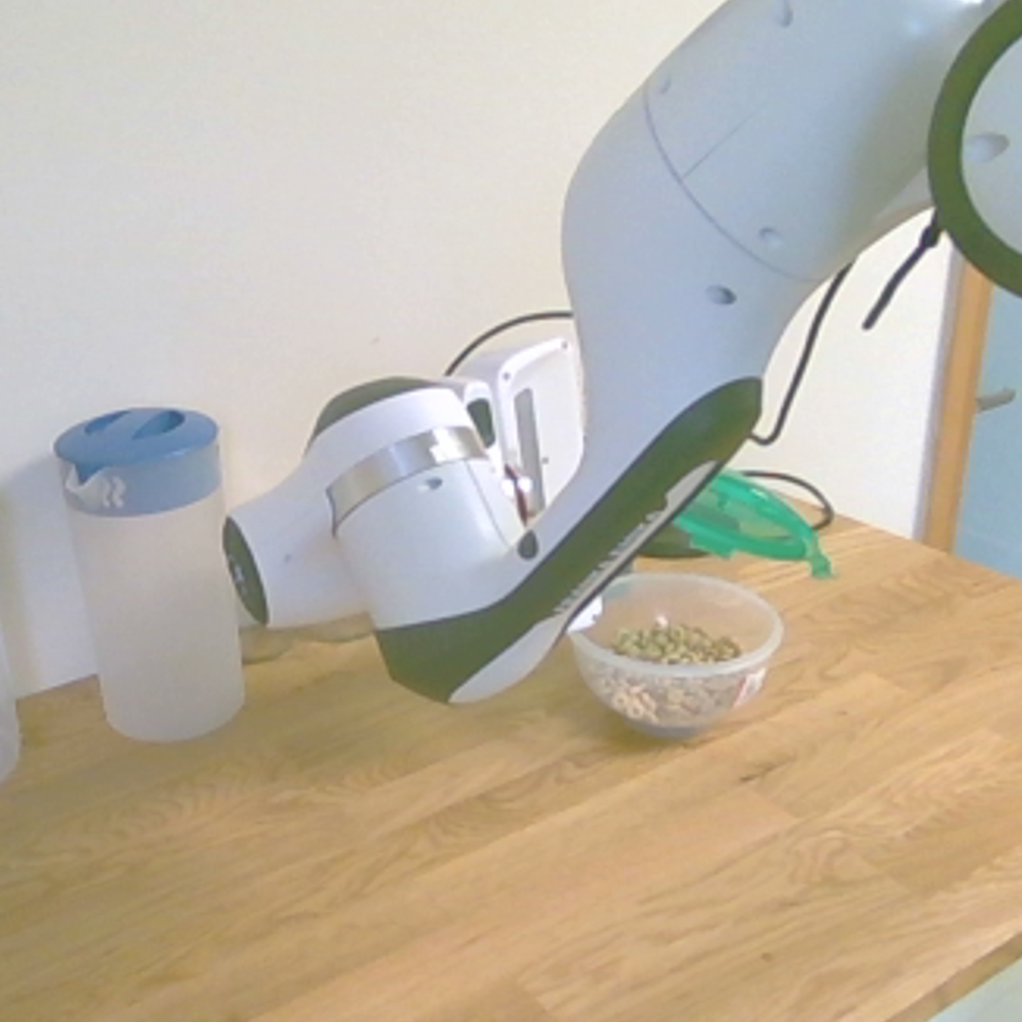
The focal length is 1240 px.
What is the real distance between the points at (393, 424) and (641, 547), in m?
0.15
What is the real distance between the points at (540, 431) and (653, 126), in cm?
34.3
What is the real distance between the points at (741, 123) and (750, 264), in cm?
5.4
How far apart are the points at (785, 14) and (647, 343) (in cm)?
13.0
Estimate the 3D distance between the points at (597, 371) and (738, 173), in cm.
10.4
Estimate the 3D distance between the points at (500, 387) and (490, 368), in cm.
1.4
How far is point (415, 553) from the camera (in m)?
0.64
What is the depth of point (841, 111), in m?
0.42
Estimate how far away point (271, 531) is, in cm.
70.0
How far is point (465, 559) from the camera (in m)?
0.63
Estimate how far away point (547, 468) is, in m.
0.82
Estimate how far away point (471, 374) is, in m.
0.80
